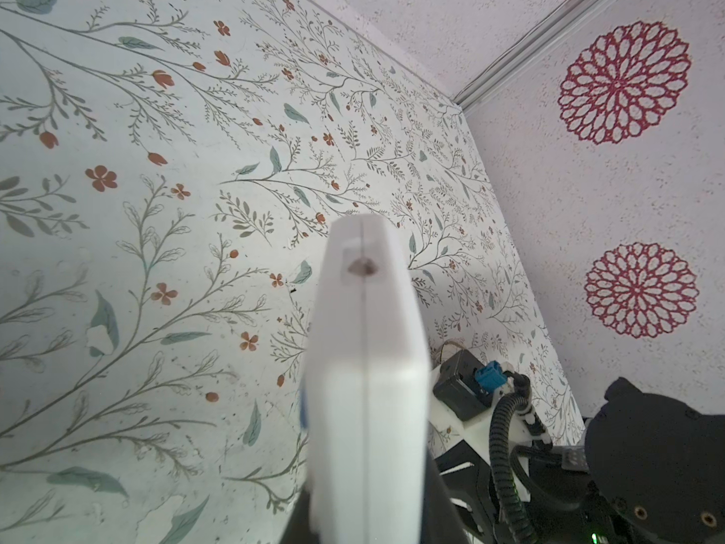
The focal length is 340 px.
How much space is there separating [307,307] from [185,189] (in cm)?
12.6

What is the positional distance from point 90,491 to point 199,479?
0.051 m

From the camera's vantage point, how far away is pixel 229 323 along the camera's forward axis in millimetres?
244

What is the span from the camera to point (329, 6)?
1.767 feet

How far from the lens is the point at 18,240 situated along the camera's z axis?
0.184m

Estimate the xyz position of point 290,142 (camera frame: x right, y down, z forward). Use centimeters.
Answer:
(-7.4, -12.6, 35.2)

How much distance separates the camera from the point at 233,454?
0.217m

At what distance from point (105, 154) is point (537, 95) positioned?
0.817 metres

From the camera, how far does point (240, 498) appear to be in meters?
0.211

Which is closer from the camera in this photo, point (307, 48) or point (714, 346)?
point (307, 48)

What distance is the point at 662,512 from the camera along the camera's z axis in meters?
0.136

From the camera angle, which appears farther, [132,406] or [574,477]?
[574,477]

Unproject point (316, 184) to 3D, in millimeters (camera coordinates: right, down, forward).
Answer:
(-48, -87, 356)

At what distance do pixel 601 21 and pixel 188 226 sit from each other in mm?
841

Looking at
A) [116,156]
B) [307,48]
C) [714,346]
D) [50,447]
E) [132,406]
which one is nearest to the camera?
[50,447]

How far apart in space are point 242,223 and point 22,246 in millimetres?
128

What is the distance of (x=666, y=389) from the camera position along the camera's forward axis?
59.3 cm

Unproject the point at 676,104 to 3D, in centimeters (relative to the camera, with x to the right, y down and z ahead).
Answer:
(55.9, -27.9, 57.3)

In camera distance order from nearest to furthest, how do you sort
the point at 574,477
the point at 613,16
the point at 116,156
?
the point at 574,477
the point at 116,156
the point at 613,16

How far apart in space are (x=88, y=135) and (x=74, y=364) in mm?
139

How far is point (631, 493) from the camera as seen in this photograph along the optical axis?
0.144m

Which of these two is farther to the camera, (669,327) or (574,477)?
(669,327)

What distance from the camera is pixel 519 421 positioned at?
0.223 metres
